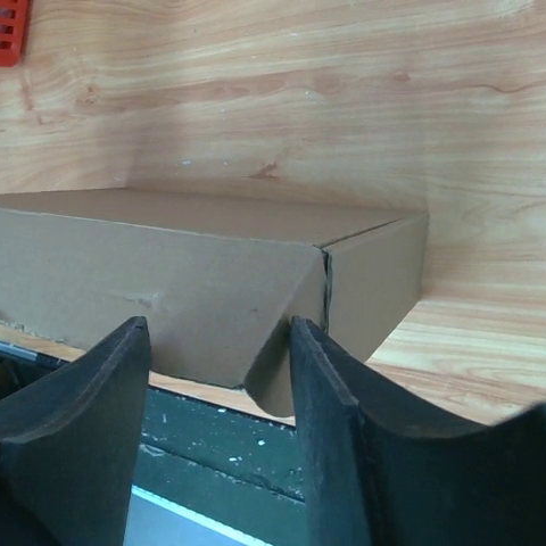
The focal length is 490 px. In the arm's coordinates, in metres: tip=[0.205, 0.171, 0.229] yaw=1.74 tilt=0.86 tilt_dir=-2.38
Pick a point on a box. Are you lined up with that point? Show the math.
Box: pixel (57, 262)
Going straight down, the gripper lands at: (217, 320)
Gap right in the picture ≈ -0.087 m
Gap up in the picture ≈ 0.010 m
Picture right, in the arm's axes = (cos(yaw), sin(yaw)) = (cos(1.74), sin(1.74)) = (-0.168, 0.986)
Picture up, in the arm's axes = (-sin(yaw), cos(yaw)) = (-0.986, -0.168)
Move = gap right × picture right + gap up × picture up = -0.087 × (-0.168, 0.986) + 0.010 × (-0.986, -0.168) = (0.005, -0.087) m
New position = tip + move = (0.205, 0.171) + (0.005, -0.087) = (0.210, 0.084) m
Distance to move = √(0.005² + (-0.087)²) = 0.087 m
Lined up (within 0.02 m)? 0.087 ≥ 0.02, so no
